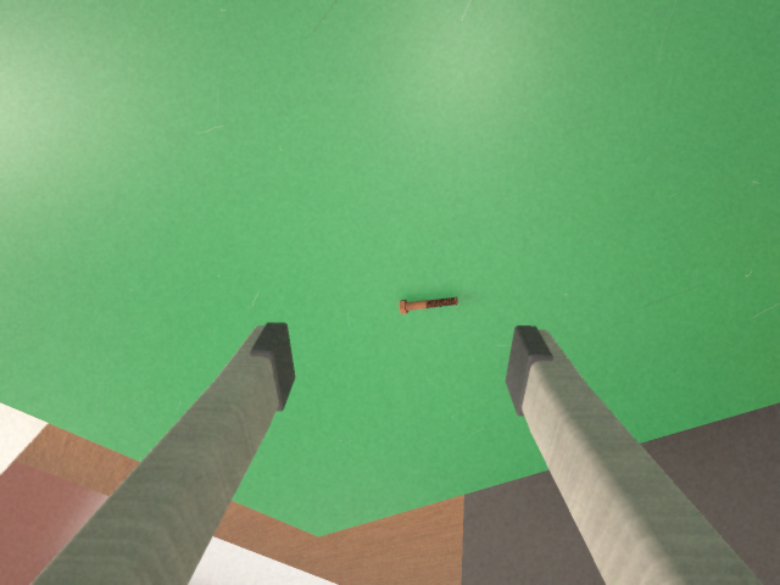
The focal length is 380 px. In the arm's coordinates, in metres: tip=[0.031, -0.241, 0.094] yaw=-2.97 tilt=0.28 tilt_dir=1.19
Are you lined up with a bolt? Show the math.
Bolt: pixel (425, 304)
Going straight down, the gripper lands at: (430, 204)
Error right in the picture ≈ 0.002 m
Error up in the picture ≈ -0.060 m
Picture right, in the arm's axes = (cos(yaw), sin(yaw)) = (cos(-2.97), sin(-2.97)) = (-0.985, -0.171)
Picture up, in the arm's axes = (-sin(yaw), cos(yaw)) = (0.171, -0.985)
Move = error right · picture right + error up · picture up = 0.002 · (-0.985, -0.171) + (-0.060) · (0.171, -0.985) = (-0.012, 0.059) m
New position = tip + move = (0.031, -0.241) + (-0.012, 0.059) = (0.019, -0.182) m
Length of the move = √((-0.012)² + 0.059²) = 0.060 m
Lined up (within 0.02 m)? 0.060 ≥ 0.02, so no
